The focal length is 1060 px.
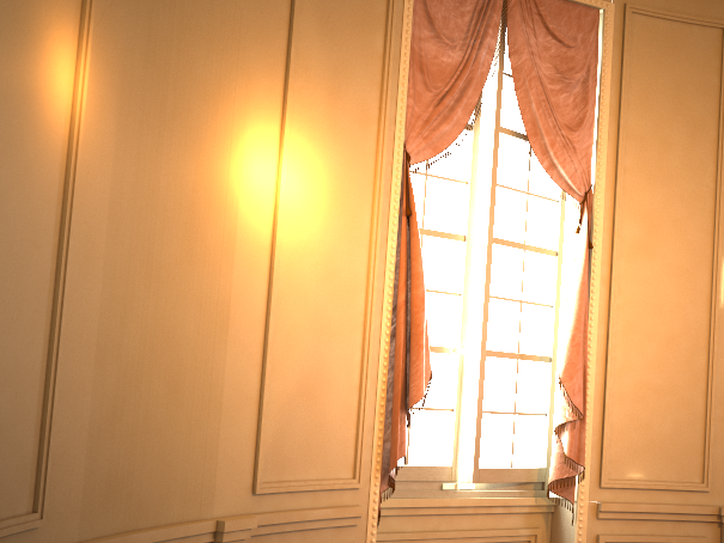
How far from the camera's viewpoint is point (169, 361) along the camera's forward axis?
4080 millimetres

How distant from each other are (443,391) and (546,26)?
2.13 metres

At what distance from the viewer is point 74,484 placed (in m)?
3.53

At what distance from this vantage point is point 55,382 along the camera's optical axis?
11.0 ft

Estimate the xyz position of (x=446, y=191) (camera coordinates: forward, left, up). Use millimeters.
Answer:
(5789, -465, 434)

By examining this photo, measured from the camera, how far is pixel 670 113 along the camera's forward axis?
20.2 feet

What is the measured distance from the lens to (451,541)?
565cm

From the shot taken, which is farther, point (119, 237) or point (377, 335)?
point (377, 335)

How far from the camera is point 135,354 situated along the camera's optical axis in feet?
12.7

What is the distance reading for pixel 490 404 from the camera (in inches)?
226

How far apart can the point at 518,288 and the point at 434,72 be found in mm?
1306

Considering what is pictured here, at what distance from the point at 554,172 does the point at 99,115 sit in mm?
3017

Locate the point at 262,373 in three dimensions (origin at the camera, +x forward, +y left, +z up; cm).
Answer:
(460, 42, -44)

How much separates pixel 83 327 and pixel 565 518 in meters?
3.37

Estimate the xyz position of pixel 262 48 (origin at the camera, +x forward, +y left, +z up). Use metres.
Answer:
(4.61, 0.41, 0.94)

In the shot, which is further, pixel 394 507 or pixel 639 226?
pixel 639 226

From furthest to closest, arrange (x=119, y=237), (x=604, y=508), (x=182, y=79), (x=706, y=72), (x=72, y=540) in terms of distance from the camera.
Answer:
(x=706, y=72) > (x=604, y=508) > (x=182, y=79) > (x=119, y=237) > (x=72, y=540)

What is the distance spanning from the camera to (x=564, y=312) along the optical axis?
20.1 feet

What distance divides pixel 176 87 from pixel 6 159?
1.16 metres

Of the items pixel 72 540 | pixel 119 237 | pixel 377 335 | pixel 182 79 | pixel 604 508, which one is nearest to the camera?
pixel 72 540

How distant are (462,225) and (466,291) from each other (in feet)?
1.19

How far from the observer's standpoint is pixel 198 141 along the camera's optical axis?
4229mm

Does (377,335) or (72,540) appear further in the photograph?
(377,335)
